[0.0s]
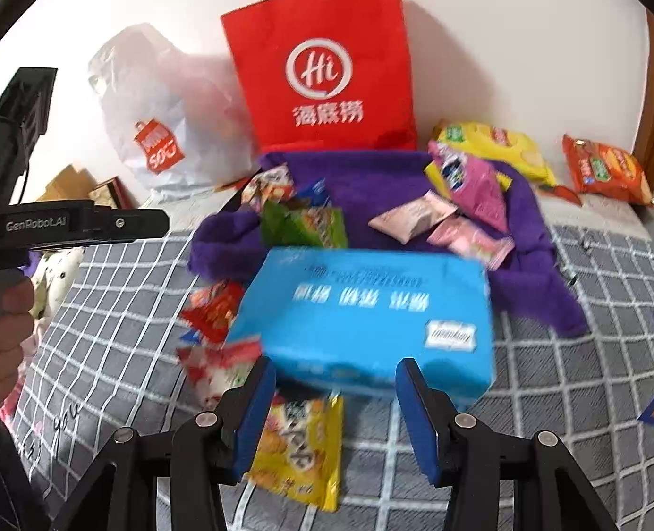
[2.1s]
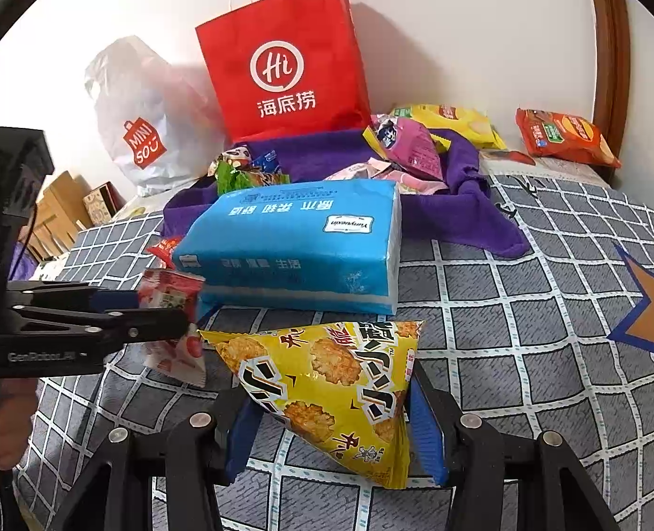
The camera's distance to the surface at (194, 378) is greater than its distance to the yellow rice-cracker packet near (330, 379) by 0.07 meters.
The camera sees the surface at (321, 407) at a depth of 0.09 meters.
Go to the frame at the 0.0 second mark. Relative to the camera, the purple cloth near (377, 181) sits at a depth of 0.36 meters.
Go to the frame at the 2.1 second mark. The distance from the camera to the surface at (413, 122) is 0.28 meters.
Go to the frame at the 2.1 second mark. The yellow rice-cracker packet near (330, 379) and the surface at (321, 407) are 0.01 meters apart.
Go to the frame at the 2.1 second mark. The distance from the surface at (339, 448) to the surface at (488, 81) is 0.56 meters.
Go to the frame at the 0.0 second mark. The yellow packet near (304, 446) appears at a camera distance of 0.14 meters.
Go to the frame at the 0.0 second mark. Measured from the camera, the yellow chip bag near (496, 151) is 0.33 meters away.
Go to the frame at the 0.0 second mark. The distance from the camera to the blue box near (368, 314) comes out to 0.16 meters.
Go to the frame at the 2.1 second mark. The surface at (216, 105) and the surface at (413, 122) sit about 0.37 meters from each other.
